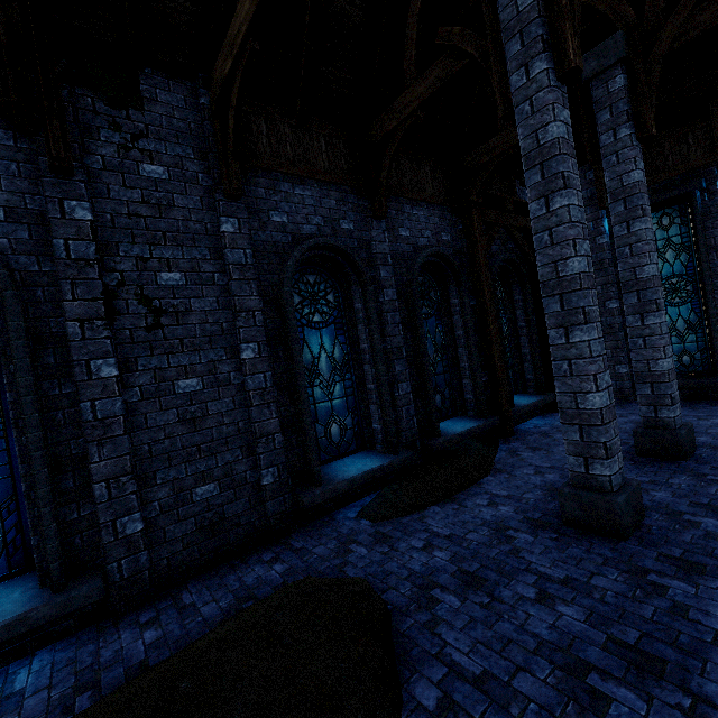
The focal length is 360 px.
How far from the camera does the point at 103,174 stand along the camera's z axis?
4613 millimetres

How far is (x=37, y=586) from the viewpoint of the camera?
12.9 feet

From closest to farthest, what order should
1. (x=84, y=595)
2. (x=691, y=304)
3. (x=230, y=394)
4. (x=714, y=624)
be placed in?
(x=714, y=624) → (x=84, y=595) → (x=230, y=394) → (x=691, y=304)

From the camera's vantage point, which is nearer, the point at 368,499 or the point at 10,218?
the point at 10,218

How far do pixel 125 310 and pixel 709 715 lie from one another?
6.43m

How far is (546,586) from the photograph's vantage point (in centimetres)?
364

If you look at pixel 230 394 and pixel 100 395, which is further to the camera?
pixel 230 394

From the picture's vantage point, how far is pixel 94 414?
4.29 metres

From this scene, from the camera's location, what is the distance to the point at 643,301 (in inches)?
245

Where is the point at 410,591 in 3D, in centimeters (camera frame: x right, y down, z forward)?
(55, 252, 388)

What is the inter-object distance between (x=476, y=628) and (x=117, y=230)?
19.8 ft

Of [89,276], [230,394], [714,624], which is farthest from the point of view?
[230,394]

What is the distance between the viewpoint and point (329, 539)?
5.30 m

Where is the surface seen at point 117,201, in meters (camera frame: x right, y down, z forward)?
(-3.15, -2.05, 4.68)

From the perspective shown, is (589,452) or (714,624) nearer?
(714,624)

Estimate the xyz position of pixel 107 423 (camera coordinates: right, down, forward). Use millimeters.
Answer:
(-3056, 783, 4355)

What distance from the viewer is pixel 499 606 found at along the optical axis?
11.4 feet

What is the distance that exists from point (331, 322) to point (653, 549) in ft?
18.4

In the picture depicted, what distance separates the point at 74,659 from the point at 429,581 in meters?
3.74

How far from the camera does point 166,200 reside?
198 inches

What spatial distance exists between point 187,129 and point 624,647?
7.71 m

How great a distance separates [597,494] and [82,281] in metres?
6.72

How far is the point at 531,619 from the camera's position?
3252 mm
